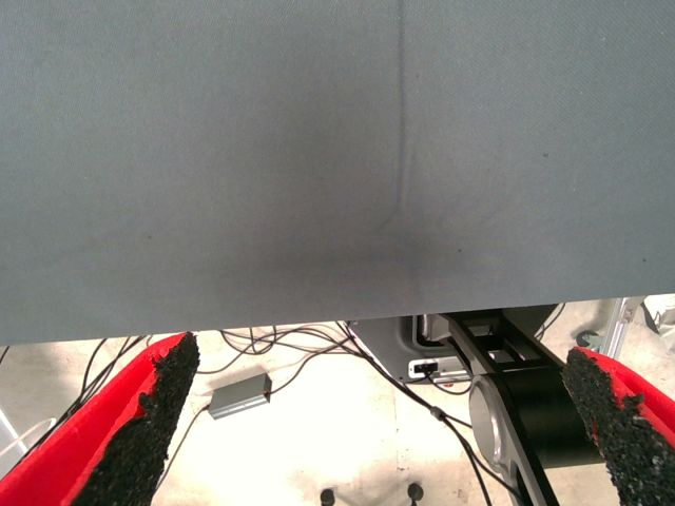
I'm about to grab the grey box. How wide is it? [m] Return JSON.
Answer: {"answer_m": 0.1}
What length does the grey box have? [m] Return JSON.
Answer: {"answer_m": 0.2}
please estimate depth for the grey box
[m] Return JSON.
Answer: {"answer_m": 1.4}
